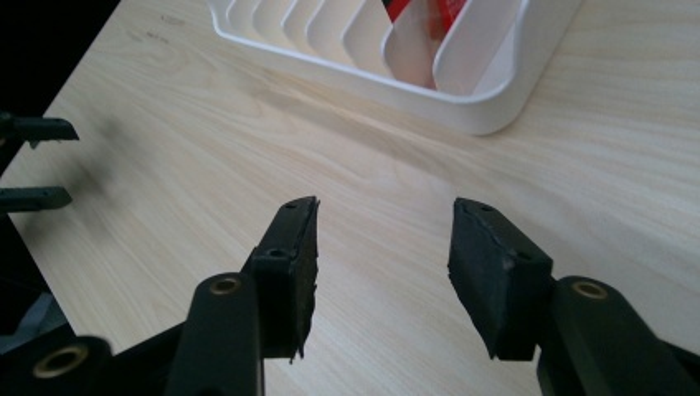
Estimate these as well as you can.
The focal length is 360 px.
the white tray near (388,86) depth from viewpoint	18.2 centimetres
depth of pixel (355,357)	19.5 centimetres
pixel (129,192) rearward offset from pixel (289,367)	12.2 centimetres
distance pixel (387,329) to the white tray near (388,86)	12.8 centimetres
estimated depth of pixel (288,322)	7.4 centimetres
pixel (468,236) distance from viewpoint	9.0 centimetres
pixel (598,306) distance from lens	6.2 centimetres
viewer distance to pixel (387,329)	19.3 centimetres
